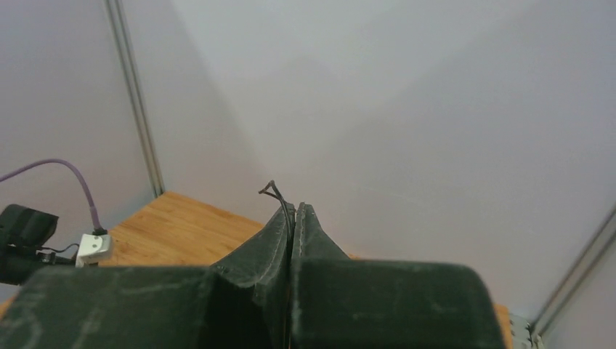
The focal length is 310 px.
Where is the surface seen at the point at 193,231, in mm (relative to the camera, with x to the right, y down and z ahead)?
(-342, 181, 956)

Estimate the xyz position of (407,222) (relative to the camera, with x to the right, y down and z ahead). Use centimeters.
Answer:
(25.5, 12.3, 77.6)

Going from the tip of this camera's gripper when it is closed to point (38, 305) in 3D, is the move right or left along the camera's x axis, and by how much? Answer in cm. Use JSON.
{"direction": "left", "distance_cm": 2.1}

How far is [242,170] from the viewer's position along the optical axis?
3.048 feet

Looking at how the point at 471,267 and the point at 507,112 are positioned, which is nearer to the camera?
the point at 507,112

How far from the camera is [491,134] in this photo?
60.3 cm

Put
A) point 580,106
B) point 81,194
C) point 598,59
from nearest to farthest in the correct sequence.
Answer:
point 598,59, point 580,106, point 81,194

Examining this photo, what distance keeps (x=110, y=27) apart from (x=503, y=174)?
1.033 metres

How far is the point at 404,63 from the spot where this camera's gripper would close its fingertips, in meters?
0.552

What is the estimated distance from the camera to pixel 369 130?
70.4 centimetres

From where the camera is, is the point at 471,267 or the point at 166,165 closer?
the point at 471,267

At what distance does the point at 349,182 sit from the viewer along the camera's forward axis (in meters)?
0.792

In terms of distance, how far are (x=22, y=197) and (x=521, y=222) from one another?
3.776 feet

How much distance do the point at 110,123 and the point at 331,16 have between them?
705 mm

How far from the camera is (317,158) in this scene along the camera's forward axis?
31.45 inches

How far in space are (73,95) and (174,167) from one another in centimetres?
35.4

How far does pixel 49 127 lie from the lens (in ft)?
2.502

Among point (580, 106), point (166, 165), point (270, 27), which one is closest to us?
point (580, 106)

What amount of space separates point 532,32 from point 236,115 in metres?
0.656

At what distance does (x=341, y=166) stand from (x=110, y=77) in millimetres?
695

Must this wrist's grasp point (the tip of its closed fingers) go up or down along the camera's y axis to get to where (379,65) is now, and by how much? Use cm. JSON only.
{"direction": "up", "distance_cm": 23.4}

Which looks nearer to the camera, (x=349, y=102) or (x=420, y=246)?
(x=349, y=102)

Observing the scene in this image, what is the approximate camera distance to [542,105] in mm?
546

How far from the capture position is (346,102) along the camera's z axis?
69.6cm

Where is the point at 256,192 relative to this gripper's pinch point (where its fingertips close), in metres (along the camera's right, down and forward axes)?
(-0.140, 0.041, 0.796)

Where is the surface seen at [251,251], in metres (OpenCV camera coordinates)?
(-0.015, 0.022, 0.086)

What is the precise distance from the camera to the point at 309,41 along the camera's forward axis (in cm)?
66.6
